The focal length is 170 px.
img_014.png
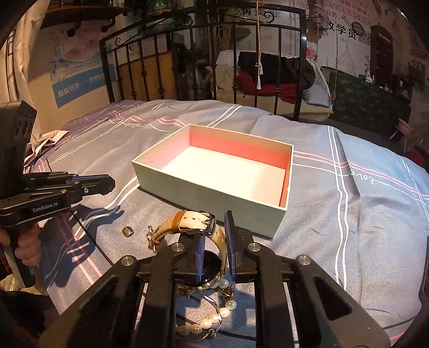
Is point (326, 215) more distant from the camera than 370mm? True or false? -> False.
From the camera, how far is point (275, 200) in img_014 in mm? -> It's roughly 214mm from the lens.
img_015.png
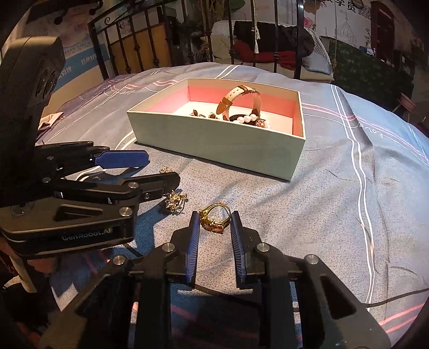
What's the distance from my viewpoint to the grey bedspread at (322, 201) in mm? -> About 122mm from the camera.
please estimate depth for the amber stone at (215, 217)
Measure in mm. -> That's 126mm.
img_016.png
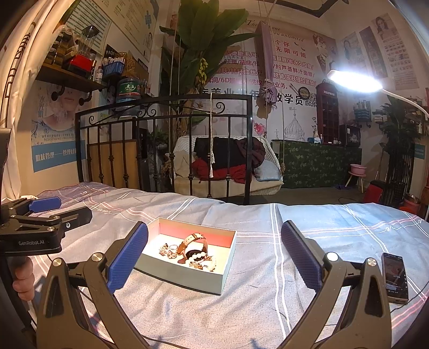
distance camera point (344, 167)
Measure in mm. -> Estimated at 2233mm.
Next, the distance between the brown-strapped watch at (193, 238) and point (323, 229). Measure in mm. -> Looks like 352mm.
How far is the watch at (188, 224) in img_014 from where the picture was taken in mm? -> It's about 95mm away.
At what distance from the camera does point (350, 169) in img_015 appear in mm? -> Its depth is about 145mm.
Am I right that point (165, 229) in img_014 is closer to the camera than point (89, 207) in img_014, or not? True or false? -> True.
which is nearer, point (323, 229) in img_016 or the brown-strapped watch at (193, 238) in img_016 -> The nearer one is the brown-strapped watch at (193, 238) in img_016.
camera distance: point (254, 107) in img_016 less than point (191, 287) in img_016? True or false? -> False.
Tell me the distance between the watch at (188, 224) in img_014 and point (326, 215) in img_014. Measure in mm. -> Close to 185mm.
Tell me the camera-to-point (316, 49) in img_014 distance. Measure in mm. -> 1514mm from the camera.
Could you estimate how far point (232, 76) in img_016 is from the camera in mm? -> The camera is 2454mm from point (232, 76) in img_016.
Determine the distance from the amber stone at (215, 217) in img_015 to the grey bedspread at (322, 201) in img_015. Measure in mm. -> Somewhere around 96mm.
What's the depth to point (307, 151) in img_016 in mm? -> It's 2255mm away.
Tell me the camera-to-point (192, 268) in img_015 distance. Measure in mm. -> Looks like 67mm.
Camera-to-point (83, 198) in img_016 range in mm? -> Depth: 560mm.
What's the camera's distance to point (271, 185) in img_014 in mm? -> Depth: 240mm.
